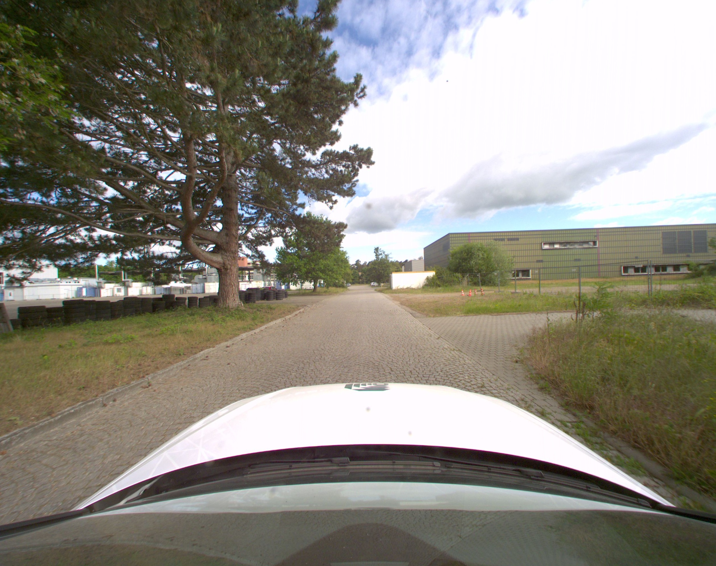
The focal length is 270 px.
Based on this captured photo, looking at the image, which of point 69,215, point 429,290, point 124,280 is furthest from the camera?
point 124,280

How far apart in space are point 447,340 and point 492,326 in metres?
2.39

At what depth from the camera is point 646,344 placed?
4.50m

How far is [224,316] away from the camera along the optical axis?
11.6 metres

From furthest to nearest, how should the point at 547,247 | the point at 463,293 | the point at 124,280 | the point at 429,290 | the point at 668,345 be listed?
the point at 124,280 → the point at 547,247 → the point at 429,290 → the point at 463,293 → the point at 668,345

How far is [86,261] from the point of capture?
39.3 ft

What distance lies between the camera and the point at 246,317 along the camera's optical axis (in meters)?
10.8

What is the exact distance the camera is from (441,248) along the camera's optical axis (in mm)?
58307

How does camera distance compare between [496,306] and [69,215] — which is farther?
[496,306]

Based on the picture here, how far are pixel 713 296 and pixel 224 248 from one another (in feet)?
68.1

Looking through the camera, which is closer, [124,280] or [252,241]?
[252,241]

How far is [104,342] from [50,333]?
3764 mm

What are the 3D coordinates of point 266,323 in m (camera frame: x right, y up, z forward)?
(-3.79, -1.63, 10.49)

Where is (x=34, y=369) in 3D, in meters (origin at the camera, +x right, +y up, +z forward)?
(-5.19, -1.37, 4.23)

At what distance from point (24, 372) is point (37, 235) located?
262 inches

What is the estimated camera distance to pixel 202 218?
9077 mm

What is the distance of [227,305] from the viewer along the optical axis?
13185mm

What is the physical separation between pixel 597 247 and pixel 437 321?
198 feet

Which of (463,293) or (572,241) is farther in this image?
(572,241)

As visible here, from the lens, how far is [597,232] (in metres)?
52.0

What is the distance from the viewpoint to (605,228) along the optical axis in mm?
52041

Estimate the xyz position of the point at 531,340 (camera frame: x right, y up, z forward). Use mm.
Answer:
(3311, -1146, 5260)

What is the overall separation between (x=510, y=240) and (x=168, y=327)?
56.5m
